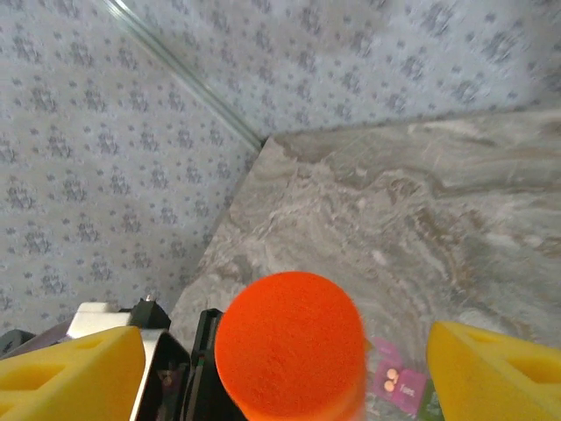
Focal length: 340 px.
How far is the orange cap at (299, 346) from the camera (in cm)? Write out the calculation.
True span ≈ 4.7 cm
Edges: (215, 346), (365, 346)
Apparent span = 365 - 215 = 150 px
Distance from the camera = focal length × true span / apparent span = 340 × 4.7 / 150 = 10.7 cm
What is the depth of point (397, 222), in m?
0.514
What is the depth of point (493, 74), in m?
0.468
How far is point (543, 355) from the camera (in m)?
0.071
